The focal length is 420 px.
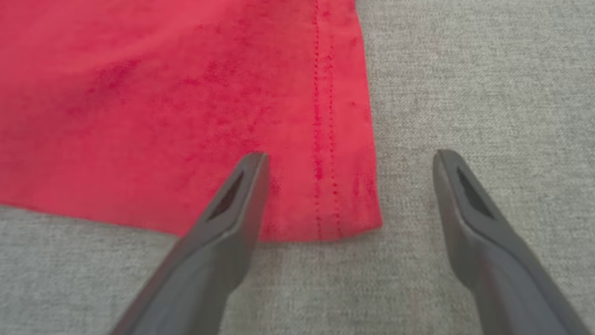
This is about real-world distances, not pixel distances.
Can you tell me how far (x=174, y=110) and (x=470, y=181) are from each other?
9.3 cm

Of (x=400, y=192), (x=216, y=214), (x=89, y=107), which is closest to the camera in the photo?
(x=216, y=214)

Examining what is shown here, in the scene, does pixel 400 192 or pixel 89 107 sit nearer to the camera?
pixel 400 192

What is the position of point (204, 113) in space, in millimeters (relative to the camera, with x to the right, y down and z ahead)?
(-29, -17, 136)

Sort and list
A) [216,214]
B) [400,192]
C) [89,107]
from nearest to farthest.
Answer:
[216,214], [400,192], [89,107]

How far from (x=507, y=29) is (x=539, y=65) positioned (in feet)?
0.07

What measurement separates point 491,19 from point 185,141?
119 mm

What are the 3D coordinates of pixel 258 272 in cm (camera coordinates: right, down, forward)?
(-1.0, 2.8, 11.4)

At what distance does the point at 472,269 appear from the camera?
7.6 centimetres

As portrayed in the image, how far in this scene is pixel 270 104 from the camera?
137 mm

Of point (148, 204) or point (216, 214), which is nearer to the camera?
point (216, 214)

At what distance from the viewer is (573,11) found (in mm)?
144

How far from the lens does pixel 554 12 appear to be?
0.475ft

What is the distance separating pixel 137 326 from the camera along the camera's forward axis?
69 mm

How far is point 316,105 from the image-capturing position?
13.5 centimetres

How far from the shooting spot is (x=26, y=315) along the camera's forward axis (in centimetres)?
12.0

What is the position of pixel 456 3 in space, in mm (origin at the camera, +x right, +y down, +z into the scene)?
(63, -65, 154)

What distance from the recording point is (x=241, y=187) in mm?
101

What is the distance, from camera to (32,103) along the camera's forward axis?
141 mm

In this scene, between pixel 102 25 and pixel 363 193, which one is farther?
pixel 102 25

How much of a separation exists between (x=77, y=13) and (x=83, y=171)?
57mm

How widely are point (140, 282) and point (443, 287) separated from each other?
0.262ft

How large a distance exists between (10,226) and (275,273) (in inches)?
3.22
